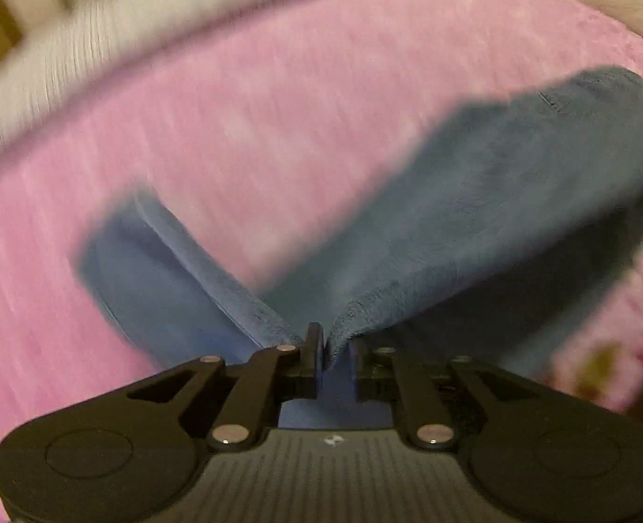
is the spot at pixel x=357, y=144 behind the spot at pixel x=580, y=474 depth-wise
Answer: Yep.
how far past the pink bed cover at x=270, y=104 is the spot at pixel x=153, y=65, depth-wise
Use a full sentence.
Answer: Along the optical axis, the spot at pixel x=153, y=65 lies beyond the pink bed cover at x=270, y=104 by 14.6 cm.
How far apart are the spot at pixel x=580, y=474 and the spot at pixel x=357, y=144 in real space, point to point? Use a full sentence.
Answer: From the spot at pixel x=580, y=474 to the spot at pixel x=357, y=144 it is 38.6 cm.
